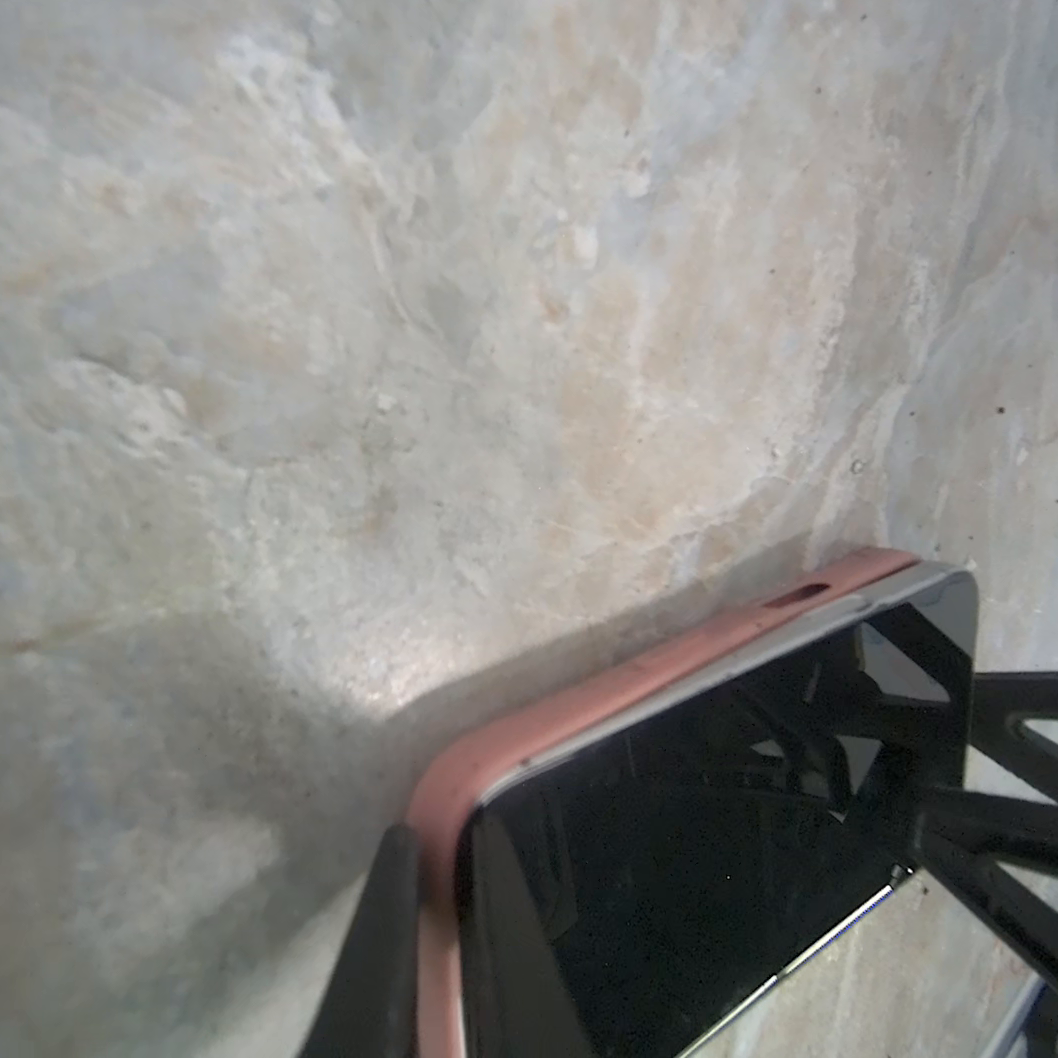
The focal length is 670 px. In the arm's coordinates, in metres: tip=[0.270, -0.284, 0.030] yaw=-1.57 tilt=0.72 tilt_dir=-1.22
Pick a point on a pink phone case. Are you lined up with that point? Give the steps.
Pink phone case: pixel (439, 896)
Where the gripper would land if lowered straight down: (359, 788)
Offset right in the picture ~ -0.002 m
Offset up in the picture ~ -0.002 m
Picture right, in the arm's axes = (cos(yaw), sin(yaw)) = (cos(-1.57), sin(-1.57)) = (0.001, -1.000)
Picture up, in the arm's axes = (-sin(yaw), cos(yaw)) = (1.000, 0.001)
Move = offset right * picture right + offset up * picture up = -0.002 * (0.001, -1.000) + (-0.002) * (1.000, 0.001) = (-0.002, 0.002) m
New position = tip + move = (0.270, -0.284) + (-0.002, 0.002) = (0.268, -0.282) m
Distance to move = sqrt((-0.002)**2 + 0.002**2) = 0.003 m
Lined up (within 0.02 m)? 0.003 < 0.02, so yes
